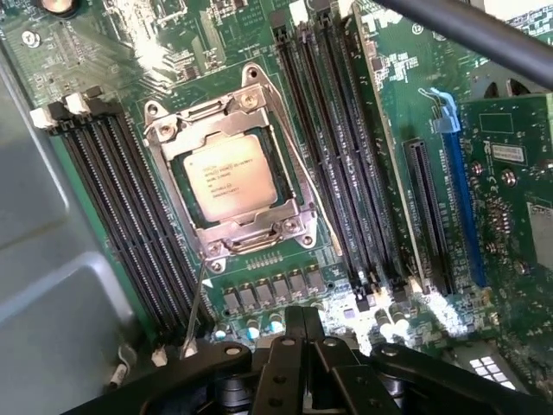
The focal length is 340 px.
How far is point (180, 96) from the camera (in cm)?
17.8
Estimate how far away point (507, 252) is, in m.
0.152
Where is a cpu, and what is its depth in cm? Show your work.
Position in the image: (229, 177)
Opposite edges: (192, 189), (267, 164)
Apparent size = sqrt((267 - 192)^2 + (189 - 164)^2) = 79 px
Physical size ≈ 4.3 cm
Depth = focal length * physical size / apparent size = 340 * 4.3 / 79 = 18.5 cm
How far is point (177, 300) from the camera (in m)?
0.209
